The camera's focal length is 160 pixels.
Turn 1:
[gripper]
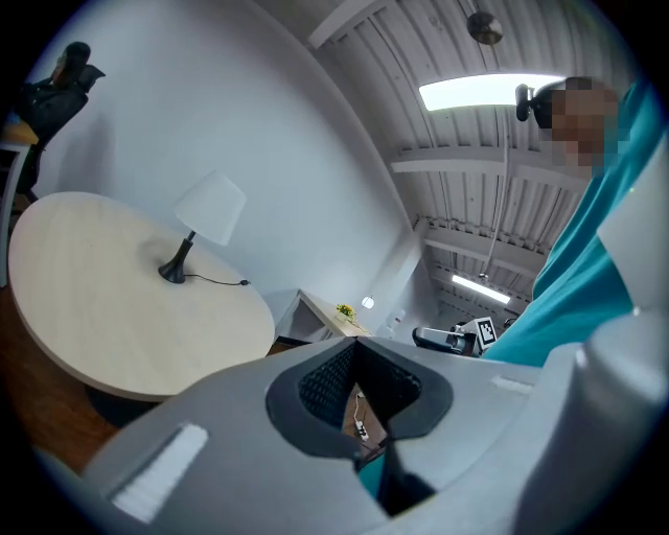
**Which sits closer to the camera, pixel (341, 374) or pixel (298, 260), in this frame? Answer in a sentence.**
For pixel (341, 374) versus pixel (298, 260), closer to the camera is pixel (341, 374).

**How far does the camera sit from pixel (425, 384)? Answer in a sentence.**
The image puts pixel (425, 384) at a depth of 5 cm.

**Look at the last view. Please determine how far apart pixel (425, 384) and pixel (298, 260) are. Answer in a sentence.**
The segment joining pixel (425, 384) and pixel (298, 260) has a length of 178 cm.

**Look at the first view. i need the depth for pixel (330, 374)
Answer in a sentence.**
From the lens, pixel (330, 374) is about 8 cm away.

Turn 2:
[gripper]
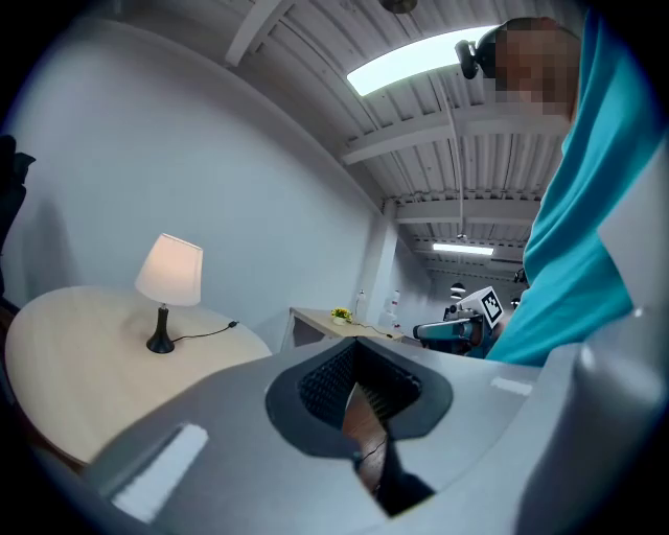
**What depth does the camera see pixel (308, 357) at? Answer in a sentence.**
Measured from the camera, pixel (308, 357) is 8 cm away.

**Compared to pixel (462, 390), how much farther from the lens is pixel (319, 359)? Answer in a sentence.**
The camera's distance to pixel (319, 359) is greater than its distance to pixel (462, 390) by 3 cm.

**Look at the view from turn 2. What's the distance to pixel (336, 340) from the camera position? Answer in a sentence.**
The distance between the camera and pixel (336, 340) comes out to 10 cm.

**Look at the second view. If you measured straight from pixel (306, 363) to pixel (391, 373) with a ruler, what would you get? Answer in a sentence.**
The 3D distance between pixel (306, 363) and pixel (391, 373) comes to 4 cm.

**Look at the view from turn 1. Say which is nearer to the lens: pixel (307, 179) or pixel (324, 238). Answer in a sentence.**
Between pixel (307, 179) and pixel (324, 238), the one closer to the camera is pixel (307, 179).

